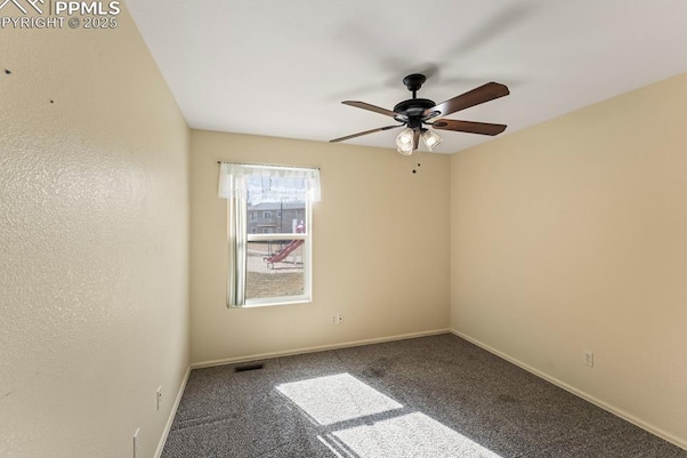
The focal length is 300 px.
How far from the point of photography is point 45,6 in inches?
32.8

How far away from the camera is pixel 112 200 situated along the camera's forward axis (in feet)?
3.99

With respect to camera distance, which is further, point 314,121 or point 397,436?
point 314,121

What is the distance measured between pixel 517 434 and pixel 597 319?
1.18 m

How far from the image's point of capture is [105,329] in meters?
1.16

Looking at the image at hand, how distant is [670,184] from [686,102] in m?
0.54

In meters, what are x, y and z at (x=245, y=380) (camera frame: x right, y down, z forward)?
(-0.92, 1.44, 2.82)

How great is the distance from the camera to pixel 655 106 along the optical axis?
2.14 meters

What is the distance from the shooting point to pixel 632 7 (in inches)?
55.9

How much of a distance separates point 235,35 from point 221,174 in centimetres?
176

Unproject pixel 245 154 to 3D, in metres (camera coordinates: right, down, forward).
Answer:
(-1.06, -0.80, 3.27)

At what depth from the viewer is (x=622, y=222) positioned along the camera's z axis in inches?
91.6

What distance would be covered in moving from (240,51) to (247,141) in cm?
159

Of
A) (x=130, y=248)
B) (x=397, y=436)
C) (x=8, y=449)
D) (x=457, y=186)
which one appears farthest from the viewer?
(x=457, y=186)

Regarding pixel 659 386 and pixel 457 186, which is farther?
pixel 457 186

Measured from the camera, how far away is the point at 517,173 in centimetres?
321

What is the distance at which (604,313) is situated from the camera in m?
2.44

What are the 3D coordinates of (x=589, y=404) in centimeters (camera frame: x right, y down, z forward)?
(201, 144, 246)

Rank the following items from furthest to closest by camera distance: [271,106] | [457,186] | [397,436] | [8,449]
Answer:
[457,186], [271,106], [397,436], [8,449]

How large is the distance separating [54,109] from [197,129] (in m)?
2.44

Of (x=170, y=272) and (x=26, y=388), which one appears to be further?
(x=170, y=272)

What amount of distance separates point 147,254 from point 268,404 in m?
1.58

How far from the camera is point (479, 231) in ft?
12.2
